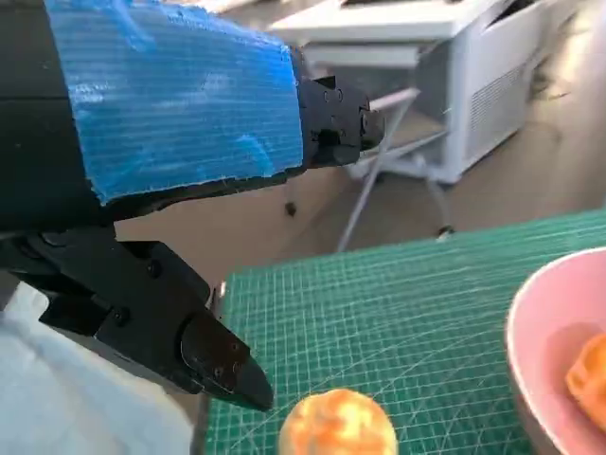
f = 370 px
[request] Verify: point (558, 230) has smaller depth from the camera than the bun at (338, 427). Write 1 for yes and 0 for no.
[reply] 0
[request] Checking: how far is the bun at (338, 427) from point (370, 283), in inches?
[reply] Approx. 7 in.
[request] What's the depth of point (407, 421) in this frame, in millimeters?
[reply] Approx. 275 mm.
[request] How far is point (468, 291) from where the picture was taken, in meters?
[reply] Approx. 0.36 m.
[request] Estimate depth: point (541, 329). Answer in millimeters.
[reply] Approx. 250 mm.
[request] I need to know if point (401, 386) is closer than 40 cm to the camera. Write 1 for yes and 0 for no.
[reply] 1
